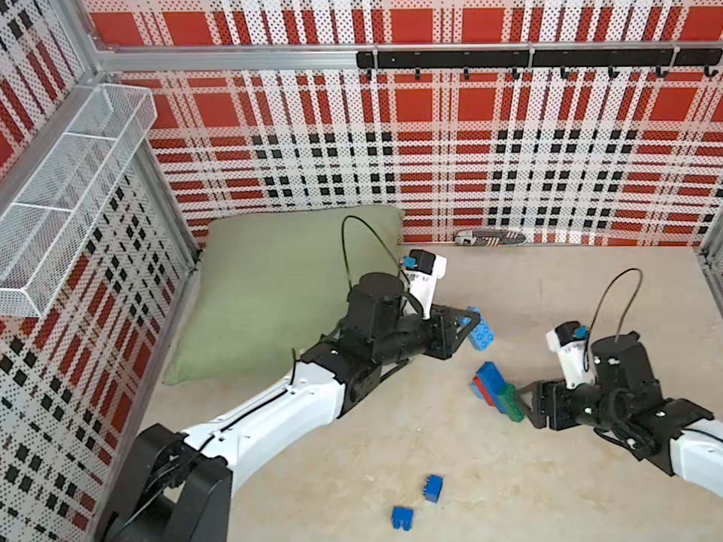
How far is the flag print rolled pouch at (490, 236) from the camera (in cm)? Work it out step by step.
Opposite edges: (455, 236), (524, 236)
True size ≈ 15.6 cm
Apparent size = 524 − 455 = 69 px
Focal length ≈ 550 px
Depth = focal length × true size / apparent size = 550 × 15.6 / 69 = 124.3 cm
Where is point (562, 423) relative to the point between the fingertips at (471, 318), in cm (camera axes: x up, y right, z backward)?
-14.4, 12.2, 6.4
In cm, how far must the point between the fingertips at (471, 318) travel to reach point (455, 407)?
23.3
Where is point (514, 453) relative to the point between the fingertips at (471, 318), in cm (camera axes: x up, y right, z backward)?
-23.2, 8.1, -10.4
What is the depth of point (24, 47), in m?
0.778
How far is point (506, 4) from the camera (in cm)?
87.1
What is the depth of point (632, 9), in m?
0.877
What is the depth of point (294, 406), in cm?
55.6
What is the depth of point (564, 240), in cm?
127.6
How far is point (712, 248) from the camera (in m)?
1.242
